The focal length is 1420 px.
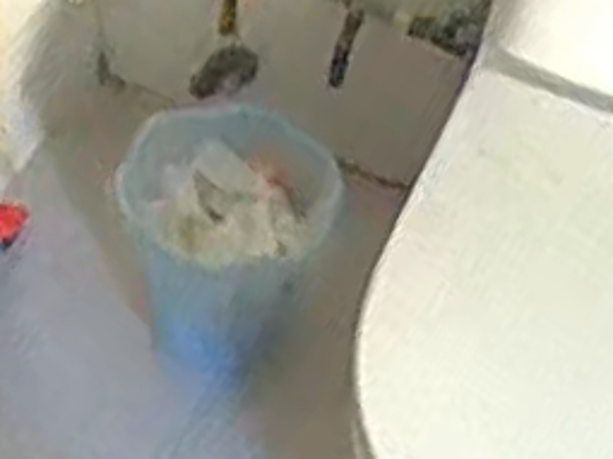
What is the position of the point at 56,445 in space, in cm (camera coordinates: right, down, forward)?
(-28.7, 24.8, 162.7)

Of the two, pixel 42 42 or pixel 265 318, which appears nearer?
pixel 265 318

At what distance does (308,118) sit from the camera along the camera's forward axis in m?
1.706

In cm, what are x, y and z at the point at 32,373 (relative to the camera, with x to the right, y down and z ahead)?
(-31.9, 16.8, 164.6)

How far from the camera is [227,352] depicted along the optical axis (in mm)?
1493

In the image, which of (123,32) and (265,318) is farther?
(123,32)

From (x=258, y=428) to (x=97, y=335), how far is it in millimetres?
283

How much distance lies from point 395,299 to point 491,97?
204 millimetres

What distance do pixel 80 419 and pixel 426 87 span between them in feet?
1.815

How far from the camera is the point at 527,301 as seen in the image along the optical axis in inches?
45.24

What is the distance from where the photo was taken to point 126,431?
5.454 ft

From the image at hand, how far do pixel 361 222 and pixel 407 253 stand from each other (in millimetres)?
382

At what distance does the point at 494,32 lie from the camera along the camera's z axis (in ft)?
4.888

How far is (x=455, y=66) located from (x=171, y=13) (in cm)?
35.2

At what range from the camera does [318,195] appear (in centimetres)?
152.4

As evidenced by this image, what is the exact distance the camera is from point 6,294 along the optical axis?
1.650 m

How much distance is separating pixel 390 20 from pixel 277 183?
0.731ft

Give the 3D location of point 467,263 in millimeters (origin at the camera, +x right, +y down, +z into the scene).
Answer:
(128, 27, 1145)

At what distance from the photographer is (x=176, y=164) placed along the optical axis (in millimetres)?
1504

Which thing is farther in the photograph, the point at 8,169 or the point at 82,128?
the point at 82,128

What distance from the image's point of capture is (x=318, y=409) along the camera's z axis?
1.486 m
